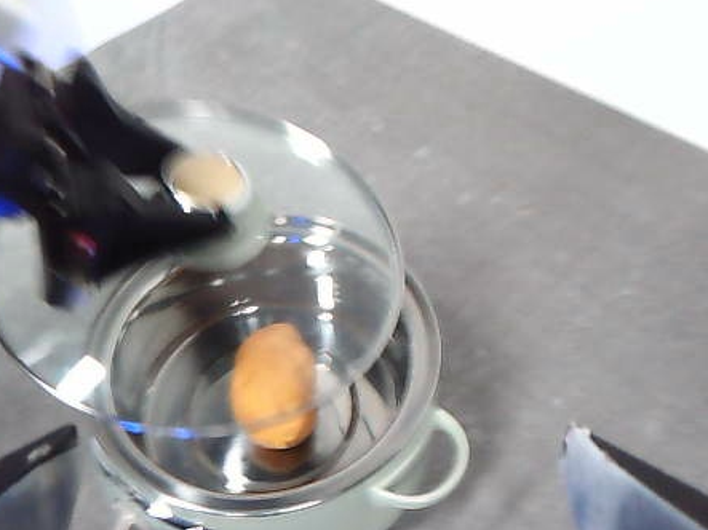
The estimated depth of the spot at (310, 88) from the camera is 34.4 in.
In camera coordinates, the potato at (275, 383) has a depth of 19.4 in.
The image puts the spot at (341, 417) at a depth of 21.9 in.
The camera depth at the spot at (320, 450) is 20.9 in.
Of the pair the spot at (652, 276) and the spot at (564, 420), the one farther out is the spot at (652, 276).
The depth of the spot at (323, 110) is 33.4 in.
